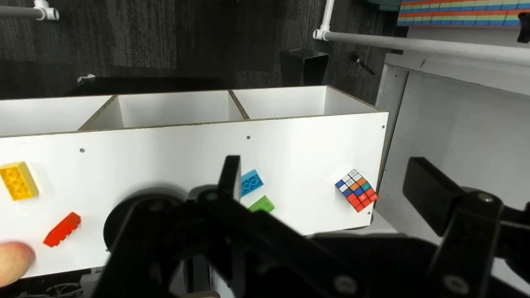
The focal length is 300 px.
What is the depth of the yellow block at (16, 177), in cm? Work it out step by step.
Real size ≈ 6.6 cm
Edge pixels: (10, 163), (26, 198)
Size in pixels = √((26 − 10)² + (198 − 163)²) = 38 px
Depth = focal length × real size ÷ size in pixels = 300 × 6.6 ÷ 38 = 52.1 cm
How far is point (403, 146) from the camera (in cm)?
152.2
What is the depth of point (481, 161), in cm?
117.0
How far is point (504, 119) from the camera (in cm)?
110.4
